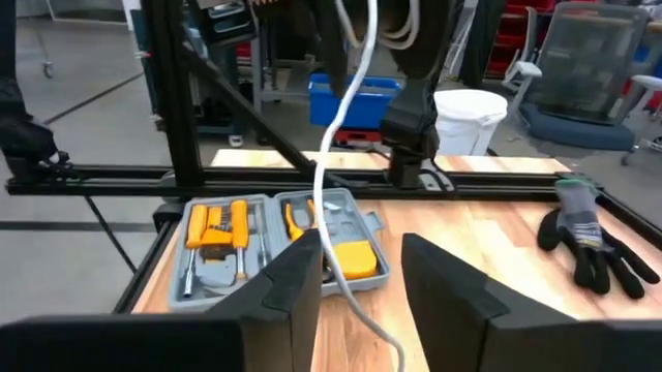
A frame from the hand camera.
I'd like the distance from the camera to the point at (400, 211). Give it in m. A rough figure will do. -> It's about 0.55 meters away.
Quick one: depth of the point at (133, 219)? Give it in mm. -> About 1632 millimeters.
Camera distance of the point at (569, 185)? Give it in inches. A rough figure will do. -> Close to 22 inches.
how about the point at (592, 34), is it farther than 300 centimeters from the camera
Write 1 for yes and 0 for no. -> 0
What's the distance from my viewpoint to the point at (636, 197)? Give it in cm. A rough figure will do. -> 212 centimeters from the camera.
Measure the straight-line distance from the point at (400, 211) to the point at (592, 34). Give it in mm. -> They're about 2099 millimeters apart.
